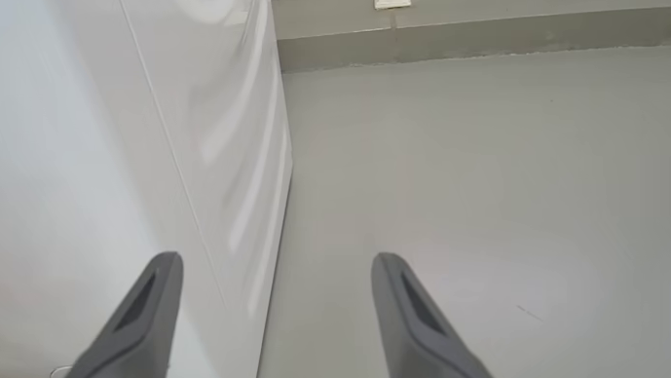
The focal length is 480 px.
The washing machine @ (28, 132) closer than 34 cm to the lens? Yes
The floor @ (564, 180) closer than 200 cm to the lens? Yes
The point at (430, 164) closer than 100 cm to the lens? Yes
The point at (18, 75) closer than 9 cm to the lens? No
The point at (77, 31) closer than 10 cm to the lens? No
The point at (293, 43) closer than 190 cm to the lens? Yes
